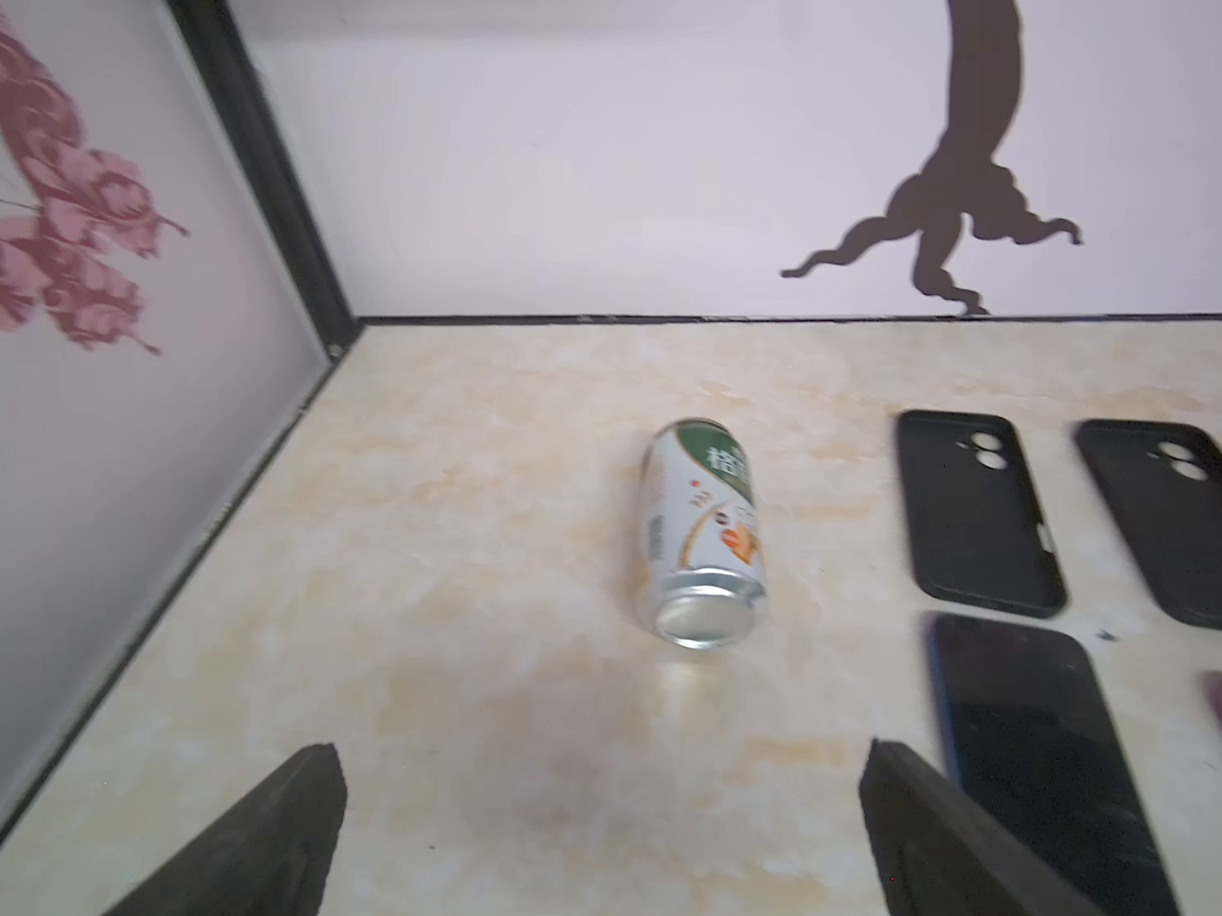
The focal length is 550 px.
What's the actual width across the black phone case at (x=983, y=558), in centimeters? 8.3 centimetres.
What's the actual width across the can, in centimeters? 5.9 centimetres.
What's the depth to the black phone case at (x=983, y=558), in centimeters? 31.6 centimetres.
How long is the can at its longest point, in centimeters? 12.1 centimetres.
What's the distance between the can at (x=700, y=588) and the blue-edged phone at (x=1032, y=745), in centimeters? 15.9 centimetres.
